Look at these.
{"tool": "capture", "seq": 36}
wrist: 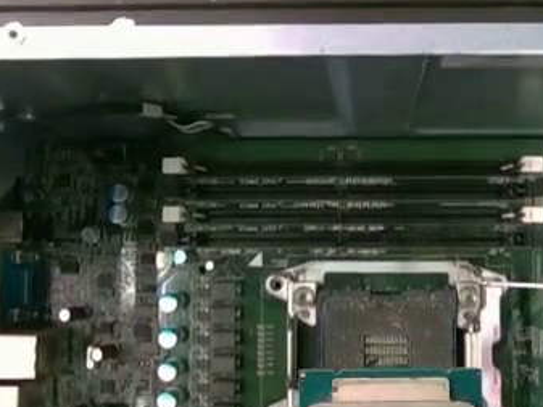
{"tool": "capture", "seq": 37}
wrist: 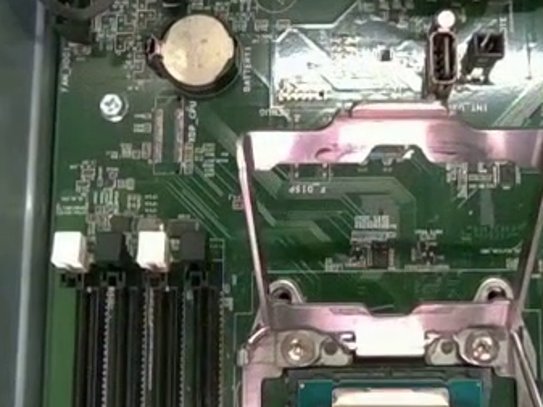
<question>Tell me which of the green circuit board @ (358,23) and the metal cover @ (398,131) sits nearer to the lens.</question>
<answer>The metal cover</answer>
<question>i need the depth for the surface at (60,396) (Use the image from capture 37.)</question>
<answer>About 17.1 cm</answer>
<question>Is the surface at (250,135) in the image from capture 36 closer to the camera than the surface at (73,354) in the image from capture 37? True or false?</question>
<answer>False</answer>
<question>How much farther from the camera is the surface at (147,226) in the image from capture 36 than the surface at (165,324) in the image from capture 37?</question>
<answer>11.8 cm</answer>
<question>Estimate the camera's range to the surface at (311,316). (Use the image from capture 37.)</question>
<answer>About 16.3 cm</answer>
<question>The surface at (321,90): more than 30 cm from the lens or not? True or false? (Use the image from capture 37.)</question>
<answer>False</answer>
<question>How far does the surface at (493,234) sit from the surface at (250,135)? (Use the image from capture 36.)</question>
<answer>About 11.3 cm</answer>
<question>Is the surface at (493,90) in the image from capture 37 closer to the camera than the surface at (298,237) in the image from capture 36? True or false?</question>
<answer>True</answer>
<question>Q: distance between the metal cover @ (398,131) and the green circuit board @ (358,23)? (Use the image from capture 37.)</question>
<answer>About 6.8 cm</answer>
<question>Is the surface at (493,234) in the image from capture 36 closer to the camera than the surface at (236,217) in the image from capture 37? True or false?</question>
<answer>False</answer>
